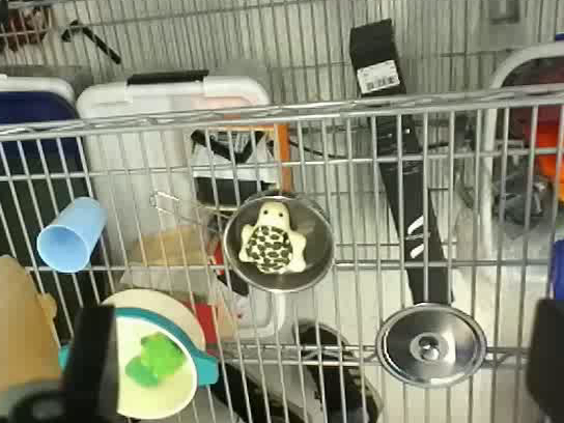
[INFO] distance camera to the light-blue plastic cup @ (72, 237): 66.4 cm
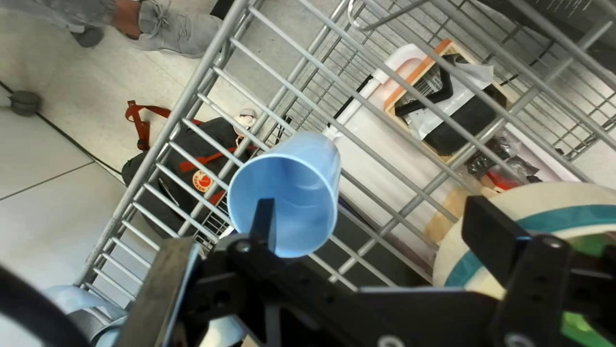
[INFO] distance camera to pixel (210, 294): 11.3 cm
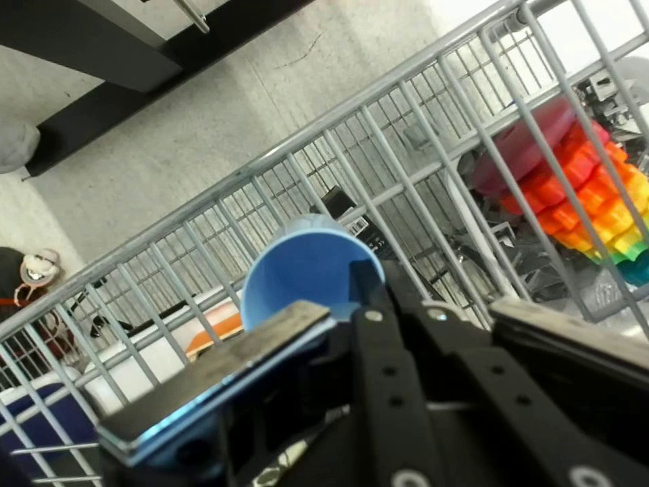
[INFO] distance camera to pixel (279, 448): 11.3 cm
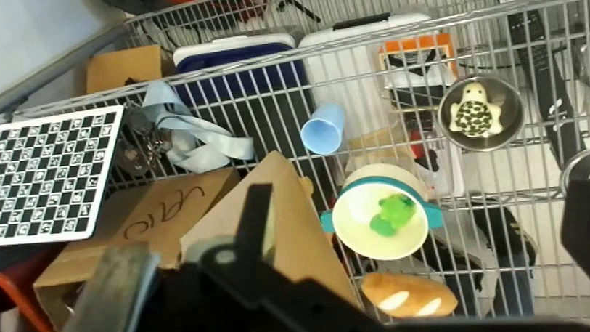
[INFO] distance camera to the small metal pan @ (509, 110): 59.8 cm
